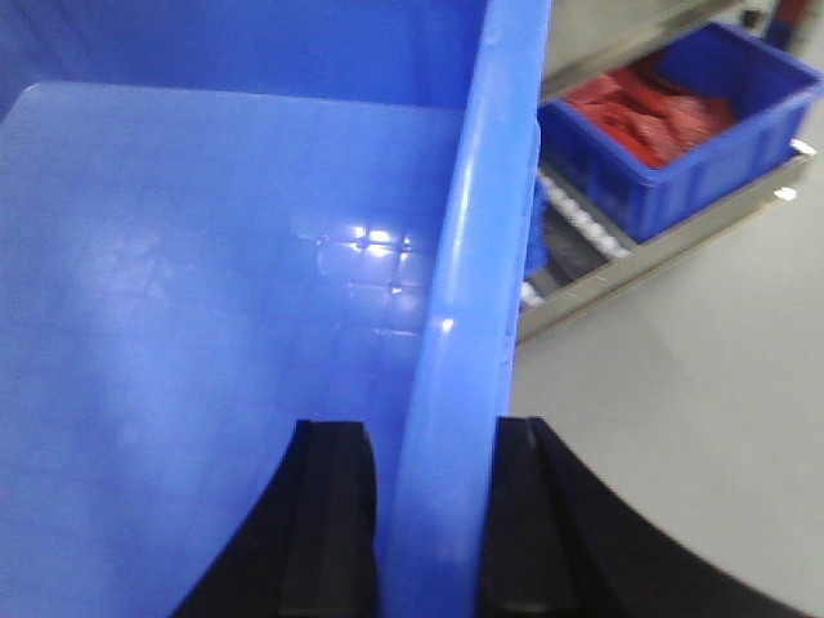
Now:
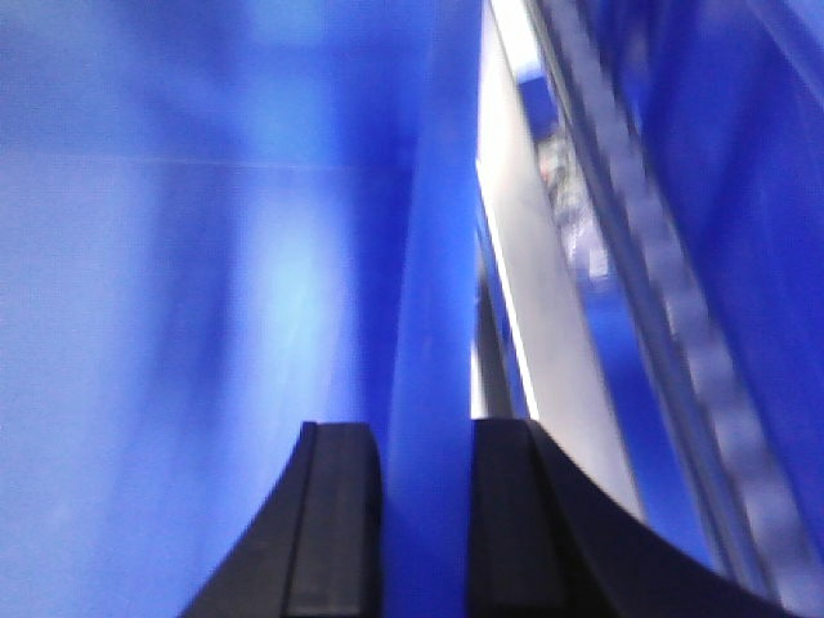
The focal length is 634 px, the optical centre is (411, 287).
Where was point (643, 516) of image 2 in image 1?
[659, 422]
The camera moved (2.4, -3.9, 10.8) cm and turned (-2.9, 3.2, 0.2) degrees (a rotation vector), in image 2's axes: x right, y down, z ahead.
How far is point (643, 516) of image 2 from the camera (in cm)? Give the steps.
Same point in image 1: (659, 422)
Lens distortion: small
With the camera's turn undone = (659, 422) rotated by (2.9, -3.2, -0.2) degrees = (617, 386)
Parallax in y = 386 − 516 = -130 px
Pixels from centre = 386 − 287 = 99 px
Depth = (focal length × move down − pixels from centre × move ahead) / parallax = (634 × (-3.9) − 99 × 10.8) / (-130) = (-2472.6 − 1069.2) / (-130) = -3541.8 / (-130) = 27.2 cm
